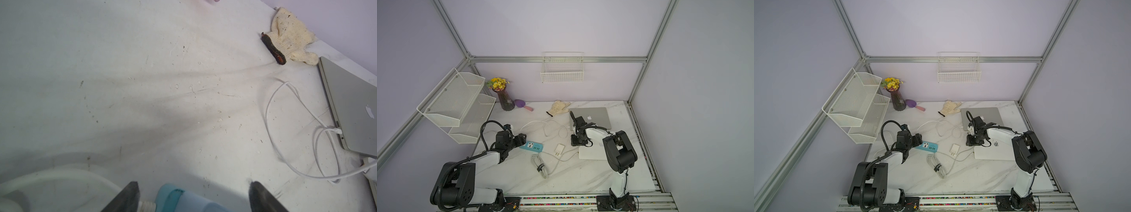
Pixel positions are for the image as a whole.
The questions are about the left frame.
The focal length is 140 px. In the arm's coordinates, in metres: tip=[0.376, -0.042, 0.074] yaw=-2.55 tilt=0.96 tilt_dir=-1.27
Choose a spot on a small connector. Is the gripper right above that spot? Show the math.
Small connector: at (334, 130)
Where the gripper would land: (176, 187)
Gap right in the picture ≈ 0.316 m
Gap up in the picture ≈ 0.090 m
Picture right, in the arm's axes = (cos(yaw), sin(yaw)) = (cos(-2.55), sin(-2.55)) = (-0.830, -0.558)
Picture up, in the arm's axes = (-sin(yaw), cos(yaw)) = (0.558, -0.830)
Move = gap right * picture right + gap up * picture up = 0.316 * (-0.830, -0.558) + 0.090 * (0.558, -0.830) = (-0.212, -0.251) m
New position = tip + move = (0.376, -0.042) + (-0.212, -0.251) = (0.164, -0.293) m
Distance to move = sqrt((-0.212)^2 + (-0.251)^2) = 0.329 m
Lined up (within 0.02 m)? 0.329 >= 0.02, so no
